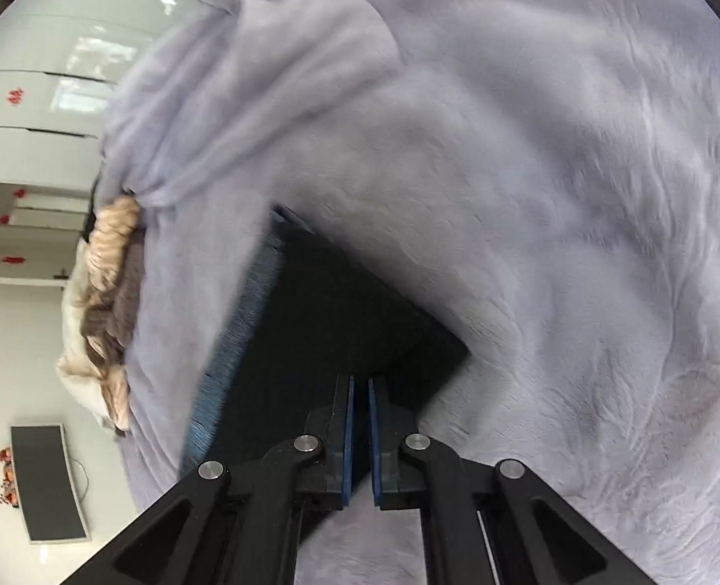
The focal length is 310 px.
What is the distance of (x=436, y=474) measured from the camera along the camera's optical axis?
2.58 inches

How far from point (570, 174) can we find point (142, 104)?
0.567m

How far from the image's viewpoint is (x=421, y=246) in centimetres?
15.1

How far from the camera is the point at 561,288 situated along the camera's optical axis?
109 mm

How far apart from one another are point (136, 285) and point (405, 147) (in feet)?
1.938

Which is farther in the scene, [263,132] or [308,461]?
[263,132]

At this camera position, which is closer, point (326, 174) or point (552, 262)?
point (552, 262)

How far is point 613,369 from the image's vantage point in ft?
0.302

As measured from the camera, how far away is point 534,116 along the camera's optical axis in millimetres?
114

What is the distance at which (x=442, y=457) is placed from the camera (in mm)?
71

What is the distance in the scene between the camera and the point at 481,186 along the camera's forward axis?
5.26 inches

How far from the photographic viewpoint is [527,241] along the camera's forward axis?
120 millimetres

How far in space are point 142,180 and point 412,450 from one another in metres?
0.574

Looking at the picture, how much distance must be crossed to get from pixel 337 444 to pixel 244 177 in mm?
255

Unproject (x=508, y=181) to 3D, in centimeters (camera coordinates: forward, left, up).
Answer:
(12.5, -6.9, 5.2)

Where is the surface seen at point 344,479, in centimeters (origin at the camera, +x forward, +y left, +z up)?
(6.9, 0.4, -4.8)

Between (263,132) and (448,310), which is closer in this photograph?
(448,310)

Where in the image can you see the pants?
(326, 324)

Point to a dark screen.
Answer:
(48,481)
